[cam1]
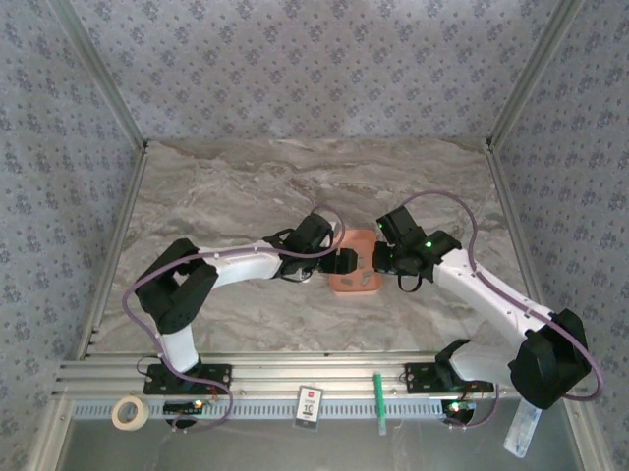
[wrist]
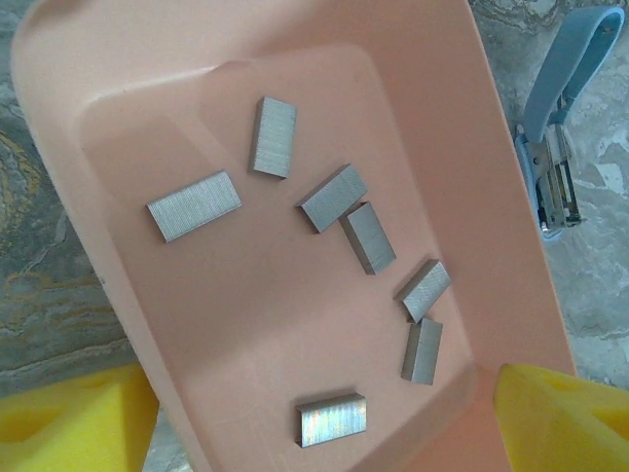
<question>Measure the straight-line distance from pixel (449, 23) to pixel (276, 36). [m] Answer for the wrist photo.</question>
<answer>0.059 metres</answer>
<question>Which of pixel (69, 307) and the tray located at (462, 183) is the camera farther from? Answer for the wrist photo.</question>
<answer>the tray located at (462, 183)</answer>
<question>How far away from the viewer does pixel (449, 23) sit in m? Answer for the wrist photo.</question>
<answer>0.135 metres</answer>
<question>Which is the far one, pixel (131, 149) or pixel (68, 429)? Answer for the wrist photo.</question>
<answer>pixel (131, 149)</answer>
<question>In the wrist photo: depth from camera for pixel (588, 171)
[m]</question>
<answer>0.246 metres</answer>
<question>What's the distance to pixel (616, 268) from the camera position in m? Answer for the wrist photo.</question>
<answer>0.257 metres</answer>
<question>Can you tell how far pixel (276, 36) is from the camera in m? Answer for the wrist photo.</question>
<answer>0.137 metres</answer>
